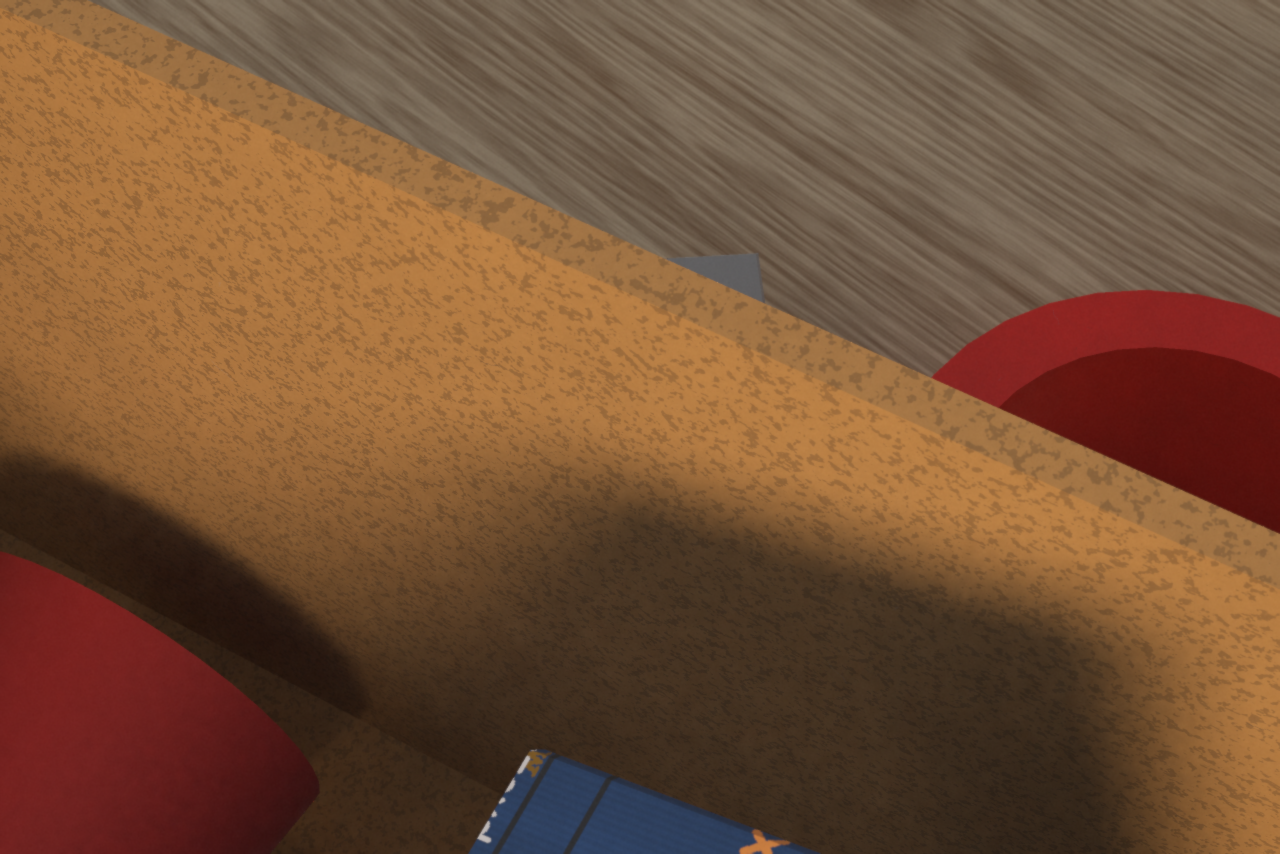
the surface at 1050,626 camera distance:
18.9 cm
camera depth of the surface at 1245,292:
38.7 cm
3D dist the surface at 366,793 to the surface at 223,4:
18.7 cm
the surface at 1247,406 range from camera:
33.0 cm
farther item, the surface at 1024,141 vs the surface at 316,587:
the surface at 1024,141
